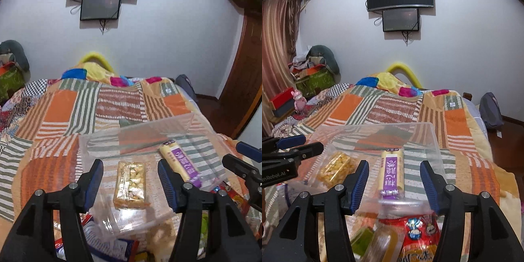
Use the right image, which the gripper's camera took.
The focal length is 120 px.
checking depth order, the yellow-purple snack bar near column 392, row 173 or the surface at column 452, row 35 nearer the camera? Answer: The yellow-purple snack bar near column 392, row 173.
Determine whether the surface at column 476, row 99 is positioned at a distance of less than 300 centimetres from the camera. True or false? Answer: True.
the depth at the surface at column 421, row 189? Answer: Roughly 20 centimetres.
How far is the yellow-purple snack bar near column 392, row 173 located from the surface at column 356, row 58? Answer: Roughly 163 centimetres.
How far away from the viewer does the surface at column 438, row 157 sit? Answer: Roughly 17 centimetres.
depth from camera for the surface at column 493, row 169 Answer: Roughly 21 centimetres.
